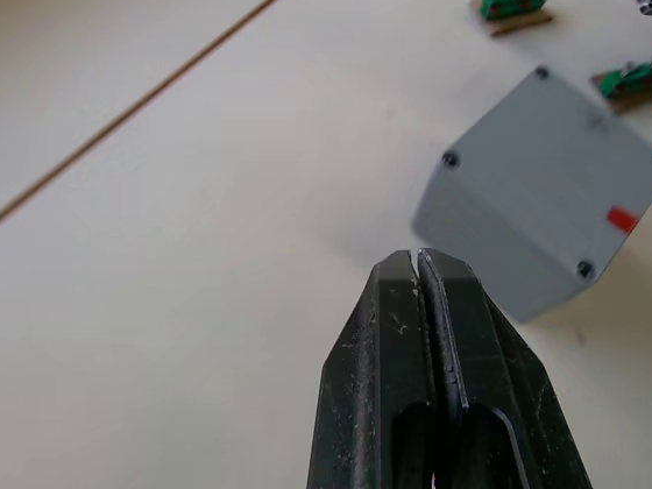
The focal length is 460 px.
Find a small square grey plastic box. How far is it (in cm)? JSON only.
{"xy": [541, 190], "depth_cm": 16.8}
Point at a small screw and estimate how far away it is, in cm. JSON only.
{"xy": [452, 161], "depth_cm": 17.2}
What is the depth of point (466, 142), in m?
0.173
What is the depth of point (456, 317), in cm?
6.9
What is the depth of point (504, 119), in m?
0.181
